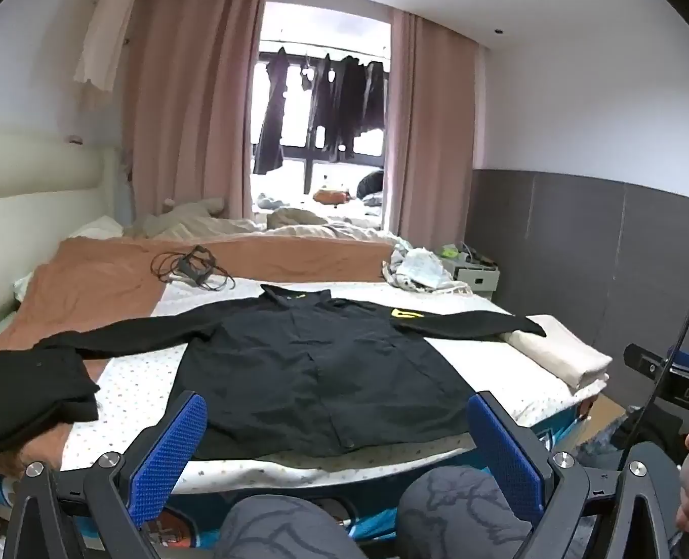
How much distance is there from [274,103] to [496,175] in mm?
1775

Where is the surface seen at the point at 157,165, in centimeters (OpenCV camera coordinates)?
(-115.8, -73.8, 161.1)

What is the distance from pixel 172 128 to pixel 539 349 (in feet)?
7.032

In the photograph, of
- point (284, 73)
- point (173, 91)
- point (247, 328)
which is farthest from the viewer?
point (284, 73)

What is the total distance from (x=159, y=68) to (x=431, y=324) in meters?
2.126

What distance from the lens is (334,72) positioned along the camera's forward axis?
2.212 m

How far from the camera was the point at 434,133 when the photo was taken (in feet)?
6.654

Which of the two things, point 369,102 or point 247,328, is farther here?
point 369,102

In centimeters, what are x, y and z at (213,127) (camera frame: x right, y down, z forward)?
(-79.0, -95.1, 164.1)

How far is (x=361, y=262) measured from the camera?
1.373 m

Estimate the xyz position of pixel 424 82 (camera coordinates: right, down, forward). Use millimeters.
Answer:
(590, -1441, 1885)

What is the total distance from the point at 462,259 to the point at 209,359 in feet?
6.169

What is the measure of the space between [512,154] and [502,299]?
1.073 meters

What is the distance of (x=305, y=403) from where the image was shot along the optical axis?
0.459 m

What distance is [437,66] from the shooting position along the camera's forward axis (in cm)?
187.7

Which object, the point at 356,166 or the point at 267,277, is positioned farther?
the point at 356,166

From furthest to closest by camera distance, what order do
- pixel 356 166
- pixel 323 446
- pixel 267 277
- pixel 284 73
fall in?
pixel 356 166 > pixel 284 73 > pixel 267 277 > pixel 323 446

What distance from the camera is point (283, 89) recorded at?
6.830 feet

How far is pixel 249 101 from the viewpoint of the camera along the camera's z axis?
1655 millimetres

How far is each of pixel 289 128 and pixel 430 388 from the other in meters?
2.723

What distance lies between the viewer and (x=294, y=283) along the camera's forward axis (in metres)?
1.178

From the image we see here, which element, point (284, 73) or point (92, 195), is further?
point (284, 73)

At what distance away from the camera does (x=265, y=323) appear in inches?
30.69
